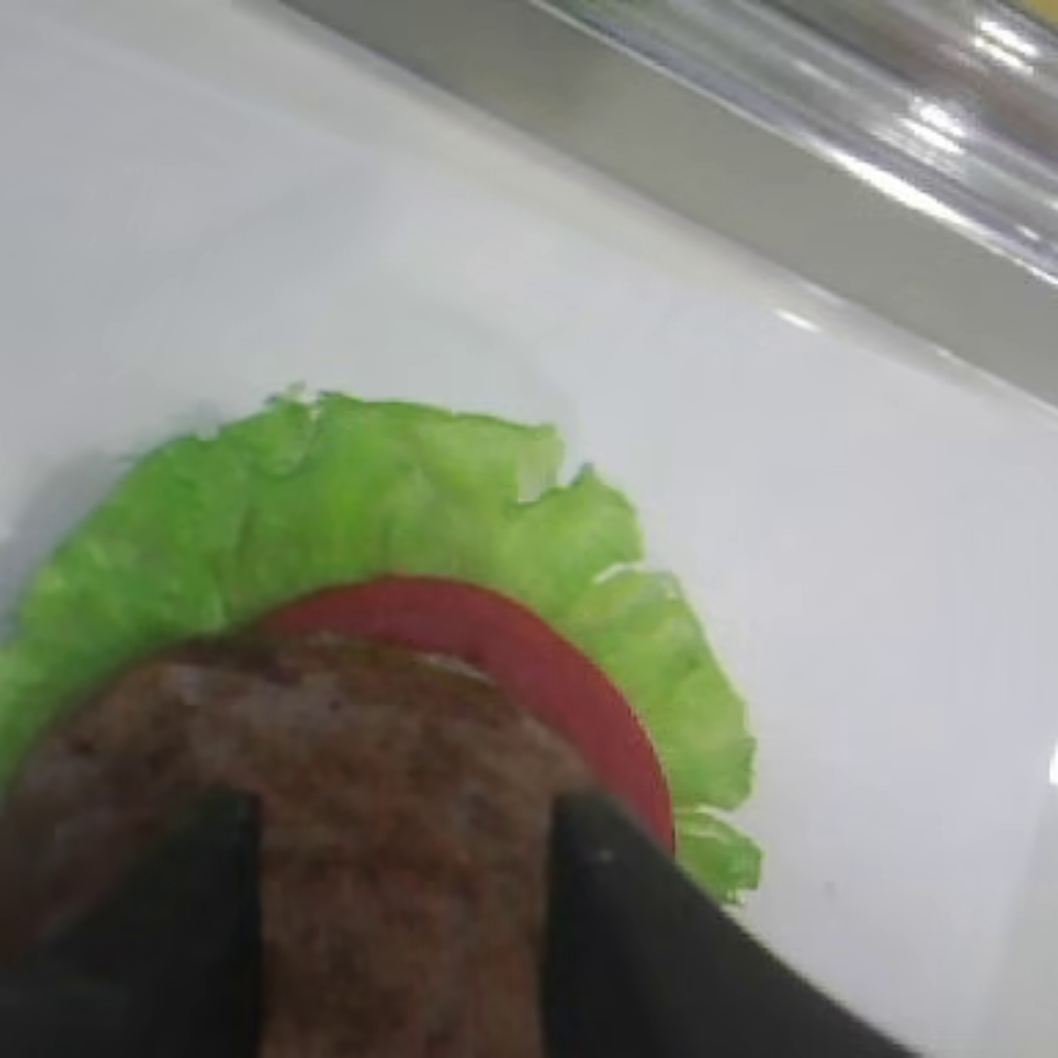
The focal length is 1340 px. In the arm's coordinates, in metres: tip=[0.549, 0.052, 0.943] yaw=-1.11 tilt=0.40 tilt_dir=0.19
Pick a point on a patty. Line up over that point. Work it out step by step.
Patty: at (403, 778)
Going straight down, the gripper lands at: (389, 860)
Offset right in the picture ≈ 0.002 m
Offset up in the picture ≈ 0.008 m
Picture right, in the arm's axes = (cos(yaw), sin(yaw)) = (cos(-1.11), sin(-1.11)) = (0.445, -0.896)
Picture up, in the arm's axes = (-sin(yaw), cos(yaw)) = (0.896, 0.445)
Move = offset right × picture right + offset up × picture up = 0.002 × (0.445, -0.896) + 0.008 × (0.896, 0.445) = (0.008, 0.002) m
New position = tip + move = (0.549, 0.052) + (0.008, 0.002) = (0.557, 0.054) m
Length of the move = √(0.008² + 0.002²) = 0.008 m
Lined up already (within 0.02 m)? 0.008 < 0.02, so yes
